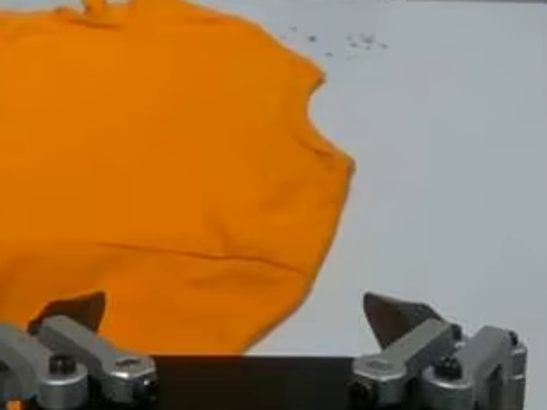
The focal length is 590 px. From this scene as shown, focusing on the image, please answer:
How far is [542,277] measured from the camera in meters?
0.319

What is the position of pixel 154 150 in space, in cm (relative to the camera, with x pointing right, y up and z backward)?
(-7.9, 3.6, -37.7)

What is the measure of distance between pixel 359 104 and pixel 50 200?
0.827 ft

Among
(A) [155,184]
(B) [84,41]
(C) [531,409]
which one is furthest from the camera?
(B) [84,41]

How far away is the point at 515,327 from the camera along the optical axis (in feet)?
0.948

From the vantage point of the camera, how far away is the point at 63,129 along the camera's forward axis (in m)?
0.388

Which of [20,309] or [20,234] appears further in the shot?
[20,234]

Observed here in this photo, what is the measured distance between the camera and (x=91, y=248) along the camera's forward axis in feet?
0.938

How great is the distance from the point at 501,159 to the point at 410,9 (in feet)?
1.074

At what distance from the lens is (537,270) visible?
0.324 meters

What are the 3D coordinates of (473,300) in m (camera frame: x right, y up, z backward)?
(0.095, -0.046, -0.300)

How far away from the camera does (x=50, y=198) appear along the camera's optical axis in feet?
1.067

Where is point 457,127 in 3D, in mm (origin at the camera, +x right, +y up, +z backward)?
(134, 58, -448)

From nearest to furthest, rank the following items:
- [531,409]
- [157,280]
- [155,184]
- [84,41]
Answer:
[531,409] < [157,280] < [155,184] < [84,41]

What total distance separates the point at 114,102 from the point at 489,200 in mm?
265

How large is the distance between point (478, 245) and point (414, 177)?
6.8cm

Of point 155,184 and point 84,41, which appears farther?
point 84,41

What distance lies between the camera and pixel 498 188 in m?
0.386

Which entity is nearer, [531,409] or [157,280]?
[531,409]

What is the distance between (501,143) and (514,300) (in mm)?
164

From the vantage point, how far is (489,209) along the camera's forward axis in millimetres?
364

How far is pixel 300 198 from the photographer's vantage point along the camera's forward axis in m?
0.348

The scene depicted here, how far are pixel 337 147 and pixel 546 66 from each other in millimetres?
275
